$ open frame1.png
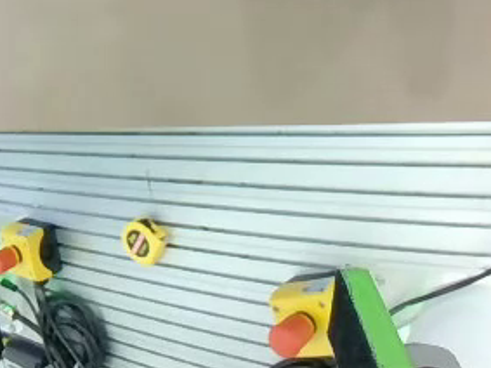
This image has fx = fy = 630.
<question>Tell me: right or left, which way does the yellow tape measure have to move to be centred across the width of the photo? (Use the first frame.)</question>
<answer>right</answer>
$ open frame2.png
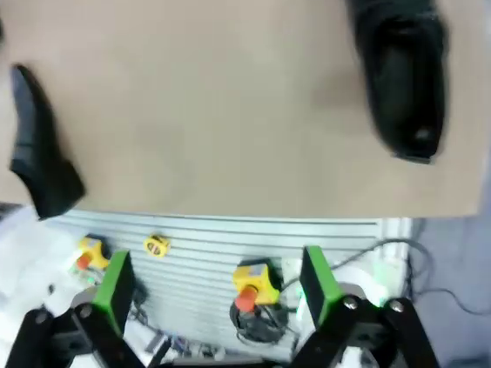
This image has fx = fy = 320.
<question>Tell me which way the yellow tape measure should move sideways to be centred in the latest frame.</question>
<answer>right</answer>
